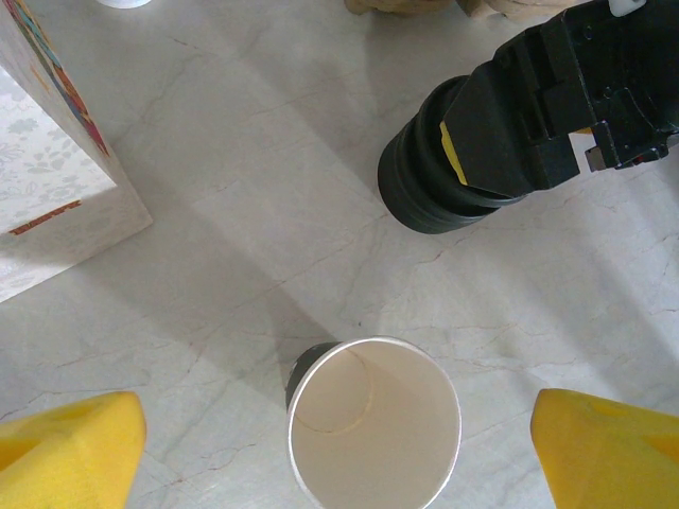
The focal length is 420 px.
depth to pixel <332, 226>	31.8 cm.
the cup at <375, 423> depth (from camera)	28.2 cm.
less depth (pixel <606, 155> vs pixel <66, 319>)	Pixel <606, 155>.
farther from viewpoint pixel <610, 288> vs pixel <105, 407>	Pixel <610, 288>.
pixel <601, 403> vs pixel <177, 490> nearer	Pixel <601, 403>.
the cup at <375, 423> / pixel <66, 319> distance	21.5 cm.
